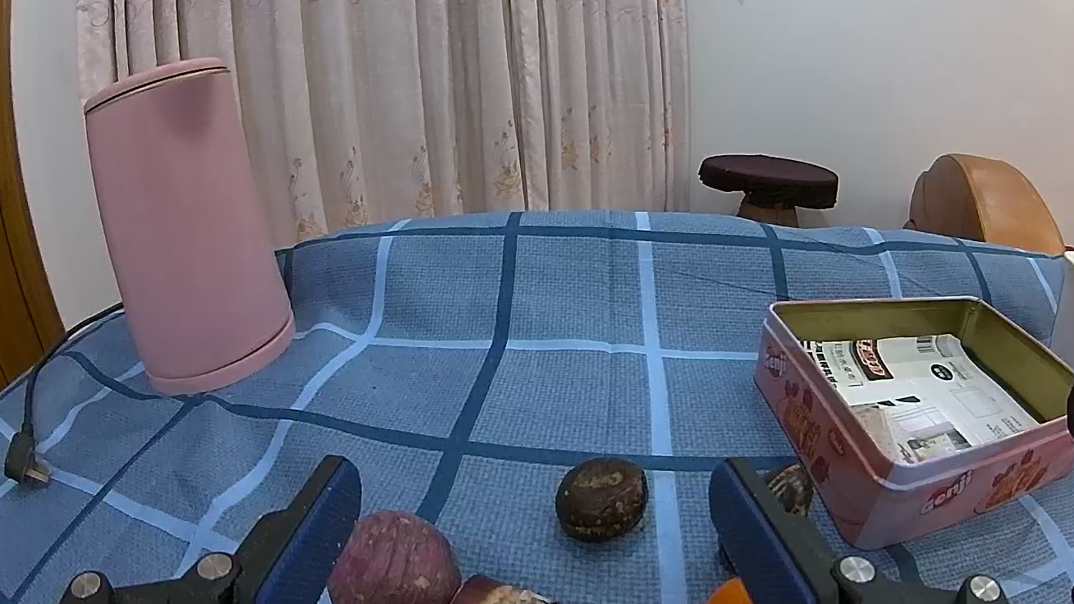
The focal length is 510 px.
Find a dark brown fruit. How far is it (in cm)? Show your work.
Position in the image: (600, 497)
Endpoints: (554, 503), (648, 497)
Span in the image = sqrt((648 - 554)^2 + (503 - 497)^2) = 94 px
Physical span: about 3.7 cm
Distance from the camera = focal length * physical span / span in the image = 510 * 3.7 / 94 = 20.1 cm
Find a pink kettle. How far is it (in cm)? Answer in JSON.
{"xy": [185, 229], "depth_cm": 27.2}
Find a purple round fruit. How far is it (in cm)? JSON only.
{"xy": [392, 581], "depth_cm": 13.3}
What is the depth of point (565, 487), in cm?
19.9
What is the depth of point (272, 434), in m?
0.260
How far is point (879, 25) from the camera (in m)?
1.606
